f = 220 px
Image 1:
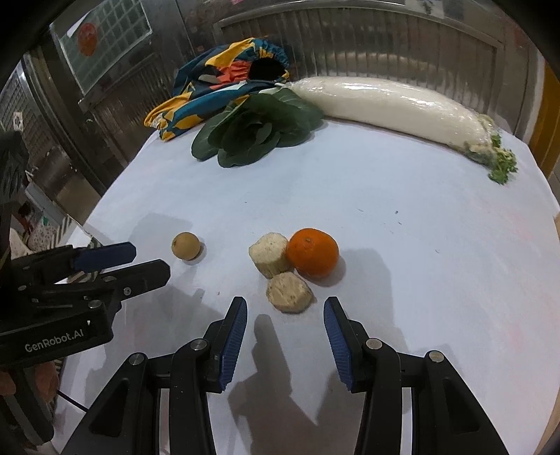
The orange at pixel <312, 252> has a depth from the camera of 0.126 m.
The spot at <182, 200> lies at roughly 0.227 m from the camera.
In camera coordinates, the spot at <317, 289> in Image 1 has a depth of 0.144 m.
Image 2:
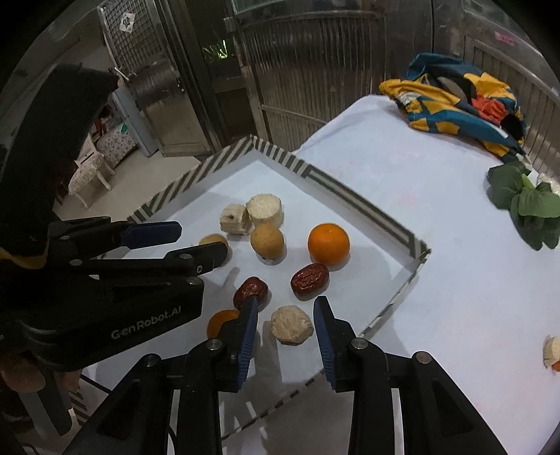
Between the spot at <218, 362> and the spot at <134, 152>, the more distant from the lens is the spot at <134, 152>.
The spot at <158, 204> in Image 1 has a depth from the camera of 0.237 m.
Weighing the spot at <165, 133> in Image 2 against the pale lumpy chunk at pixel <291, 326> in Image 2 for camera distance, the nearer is the pale lumpy chunk at pixel <291, 326> in Image 2.
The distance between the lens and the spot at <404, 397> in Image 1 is 0.093 m.
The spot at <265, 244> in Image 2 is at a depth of 0.161 m.
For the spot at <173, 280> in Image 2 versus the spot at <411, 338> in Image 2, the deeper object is the spot at <411, 338> in Image 2.
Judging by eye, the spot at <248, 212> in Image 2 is 0.182 m from the camera.
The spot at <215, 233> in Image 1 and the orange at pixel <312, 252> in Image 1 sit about 0.102 m from each other.
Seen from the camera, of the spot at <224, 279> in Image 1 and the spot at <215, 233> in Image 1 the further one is the spot at <215, 233> in Image 1.
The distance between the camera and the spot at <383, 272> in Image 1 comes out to 0.139 m.
